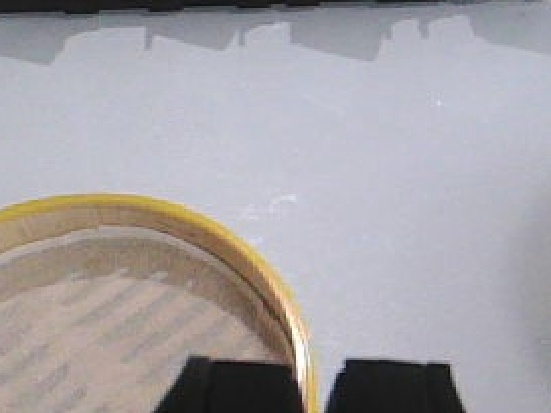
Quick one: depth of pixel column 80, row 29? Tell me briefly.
67.7 cm, roughly.

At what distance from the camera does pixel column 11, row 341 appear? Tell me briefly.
Looks like 49.7 cm.

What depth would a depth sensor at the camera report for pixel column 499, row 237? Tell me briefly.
I'd say 54.4 cm.

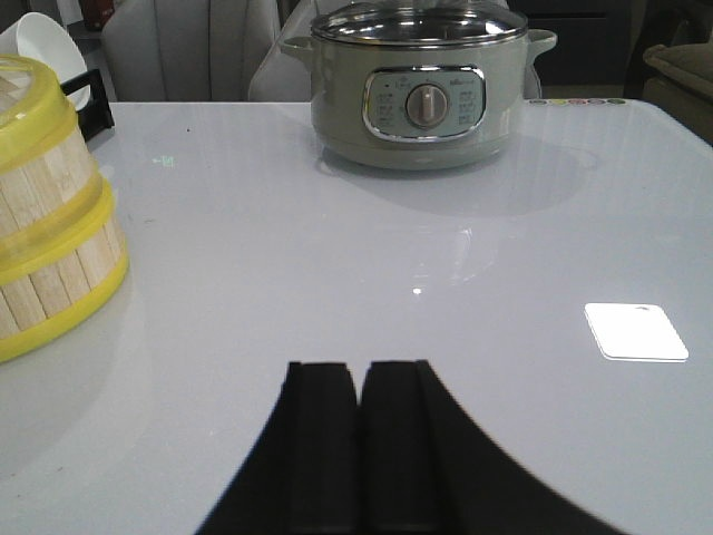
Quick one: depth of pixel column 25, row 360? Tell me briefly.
36.6 cm, roughly.

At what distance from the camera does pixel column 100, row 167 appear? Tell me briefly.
Looks like 65.3 cm.

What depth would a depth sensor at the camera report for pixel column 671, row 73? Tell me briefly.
I'd say 147.0 cm.

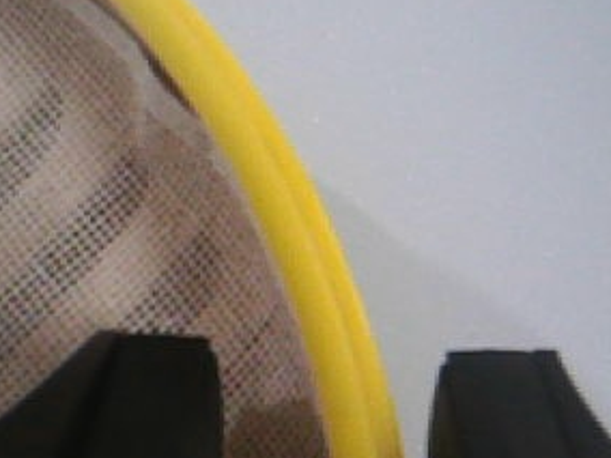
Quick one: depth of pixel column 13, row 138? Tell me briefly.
16.0 cm, roughly.

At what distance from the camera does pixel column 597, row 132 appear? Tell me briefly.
Looks like 24.7 cm.

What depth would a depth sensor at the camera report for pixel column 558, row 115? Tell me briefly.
I'd say 24.8 cm.

